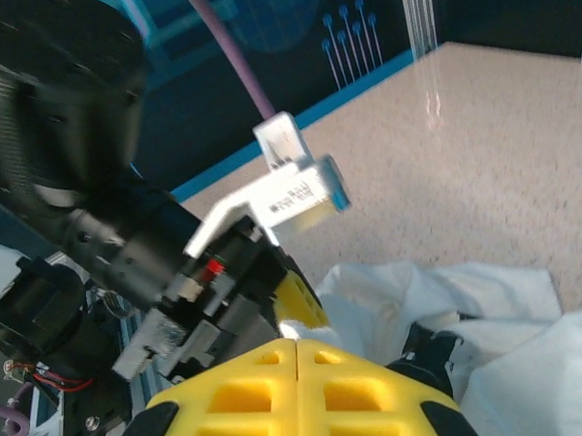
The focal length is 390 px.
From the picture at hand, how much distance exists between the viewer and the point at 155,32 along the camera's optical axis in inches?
24.02

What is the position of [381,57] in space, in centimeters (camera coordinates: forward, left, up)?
(80.8, -18.9, 33.5)

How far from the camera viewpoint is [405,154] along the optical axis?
0.549 m

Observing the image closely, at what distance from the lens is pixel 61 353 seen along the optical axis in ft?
1.286

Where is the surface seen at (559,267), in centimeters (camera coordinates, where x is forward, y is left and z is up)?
(34.6, -24.0, -4.5)

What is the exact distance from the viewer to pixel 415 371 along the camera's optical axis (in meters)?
0.254

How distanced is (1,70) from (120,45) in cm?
4.2

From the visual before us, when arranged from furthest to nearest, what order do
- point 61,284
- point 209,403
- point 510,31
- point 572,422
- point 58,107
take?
point 510,31
point 61,284
point 572,422
point 58,107
point 209,403

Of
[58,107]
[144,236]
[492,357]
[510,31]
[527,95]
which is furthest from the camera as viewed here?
[510,31]

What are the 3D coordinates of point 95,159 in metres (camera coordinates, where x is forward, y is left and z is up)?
(0.156, 0.079, 0.024)

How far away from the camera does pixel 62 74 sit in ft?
0.429

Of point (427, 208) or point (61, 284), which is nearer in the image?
point (61, 284)

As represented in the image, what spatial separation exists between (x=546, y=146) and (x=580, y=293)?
213 millimetres

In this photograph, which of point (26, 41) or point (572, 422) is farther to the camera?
point (572, 422)

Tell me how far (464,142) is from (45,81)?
50.8cm

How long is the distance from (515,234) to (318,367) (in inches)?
15.02

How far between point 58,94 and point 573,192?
45.9 centimetres

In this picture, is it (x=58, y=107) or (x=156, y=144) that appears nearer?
(x=58, y=107)

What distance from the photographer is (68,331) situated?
39.7cm

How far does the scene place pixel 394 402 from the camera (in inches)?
2.50

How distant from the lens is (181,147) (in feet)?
2.337

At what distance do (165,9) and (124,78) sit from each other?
1.814ft

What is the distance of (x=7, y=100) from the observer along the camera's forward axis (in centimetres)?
12.8
